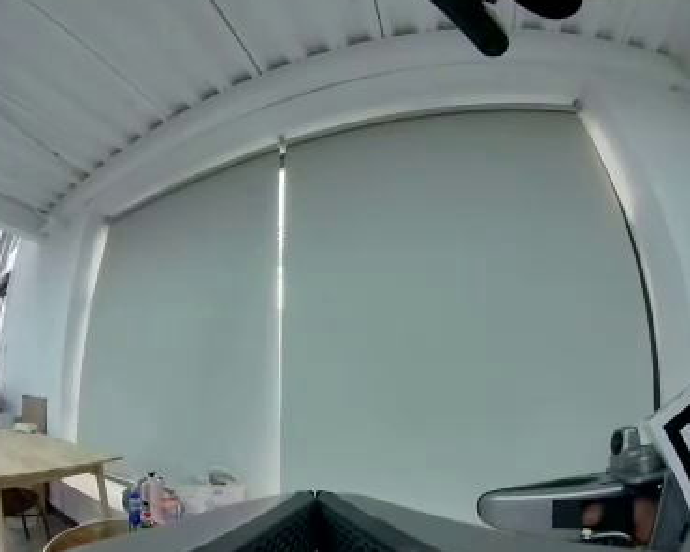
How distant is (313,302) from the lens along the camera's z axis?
1.300m

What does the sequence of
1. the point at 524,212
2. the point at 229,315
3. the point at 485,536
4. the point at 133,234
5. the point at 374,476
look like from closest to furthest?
1. the point at 485,536
2. the point at 374,476
3. the point at 524,212
4. the point at 229,315
5. the point at 133,234

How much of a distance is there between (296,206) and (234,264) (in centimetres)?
45.4

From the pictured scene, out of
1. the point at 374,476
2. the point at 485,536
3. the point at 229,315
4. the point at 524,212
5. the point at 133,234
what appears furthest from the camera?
the point at 133,234

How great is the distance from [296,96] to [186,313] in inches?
54.31

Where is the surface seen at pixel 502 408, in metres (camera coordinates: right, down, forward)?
(0.625, 0.480, 0.956)

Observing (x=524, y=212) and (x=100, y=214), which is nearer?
(x=524, y=212)

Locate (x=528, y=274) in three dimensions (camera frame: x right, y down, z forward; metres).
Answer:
(0.767, -0.038, 1.123)

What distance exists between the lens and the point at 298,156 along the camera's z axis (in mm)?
1656

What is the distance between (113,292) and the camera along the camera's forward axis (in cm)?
172.1

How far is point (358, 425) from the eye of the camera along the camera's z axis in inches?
41.38

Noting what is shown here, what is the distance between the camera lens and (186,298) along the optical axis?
4.949ft

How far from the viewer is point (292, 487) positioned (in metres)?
0.998

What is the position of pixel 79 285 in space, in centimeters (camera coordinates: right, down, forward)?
(-205.8, -5.0, 170.7)

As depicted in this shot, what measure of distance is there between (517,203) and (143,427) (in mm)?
2346

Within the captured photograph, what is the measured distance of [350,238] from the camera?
4.503ft

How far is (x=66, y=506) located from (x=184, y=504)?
4.354 feet

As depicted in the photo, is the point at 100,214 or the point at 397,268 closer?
the point at 397,268

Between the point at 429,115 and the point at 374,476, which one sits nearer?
the point at 374,476

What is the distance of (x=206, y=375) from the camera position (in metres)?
1.304

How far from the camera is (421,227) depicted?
4.289 ft

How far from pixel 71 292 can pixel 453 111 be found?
2.824 metres

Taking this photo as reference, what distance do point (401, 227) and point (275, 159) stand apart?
0.896 metres
